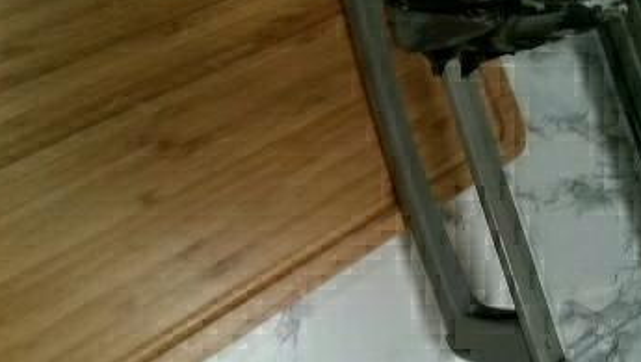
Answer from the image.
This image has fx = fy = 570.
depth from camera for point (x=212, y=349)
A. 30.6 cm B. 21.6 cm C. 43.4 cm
A.
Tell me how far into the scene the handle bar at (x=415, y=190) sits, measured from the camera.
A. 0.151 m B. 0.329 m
B.
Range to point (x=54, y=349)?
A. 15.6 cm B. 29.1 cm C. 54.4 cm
B.
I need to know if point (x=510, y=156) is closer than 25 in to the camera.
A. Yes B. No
A.
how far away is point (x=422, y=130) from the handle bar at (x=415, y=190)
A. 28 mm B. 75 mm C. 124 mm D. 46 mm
D.
